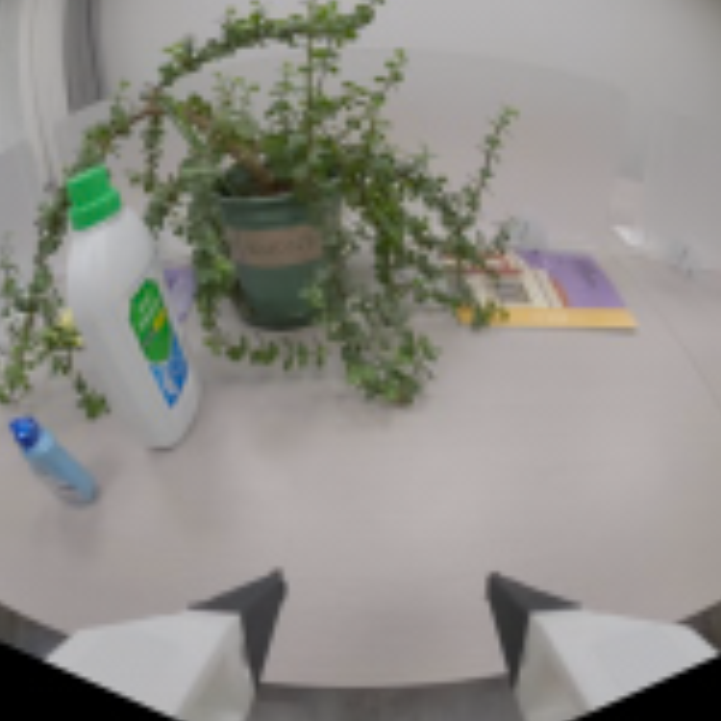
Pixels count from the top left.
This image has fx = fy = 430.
point (598, 233) distance from lens:
62.6 cm
viewer distance to point (670, 175):
53.2 cm
the white worktop @ (559, 473) depth:
33.6 cm
depth reading for the big white detergent bottle:
28.8 cm
camera-to-potted plant @ (276, 242) distance:
40.9 cm
